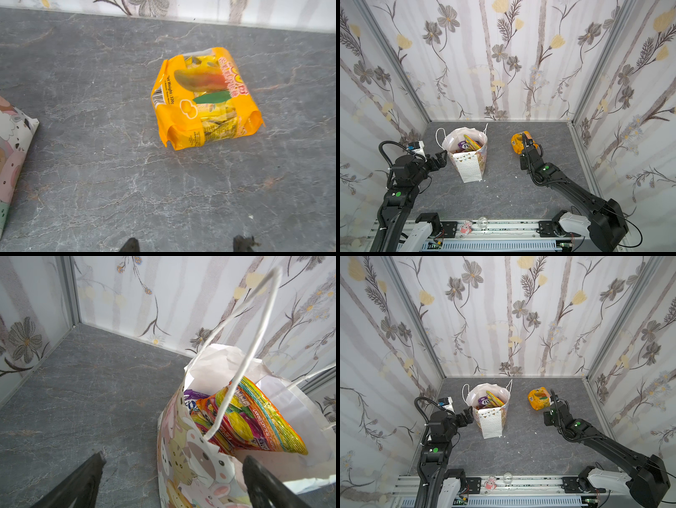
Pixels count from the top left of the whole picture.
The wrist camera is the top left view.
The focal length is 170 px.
What's the image-vertical offset of the yellow-orange packet near <206, 98> from the gripper's line in the wrist camera? Answer in centimetres.
Up: 3.3 cm

How far do the fingertips need to slide left or right to match up with the yellow-orange packet near <206, 98>? Answer in centimetres.
Right: 3.6 cm

From this vantage point, how far off is the yellow-orange packet near <206, 98>? Answer in centimetres.
Roughly 25.8 cm

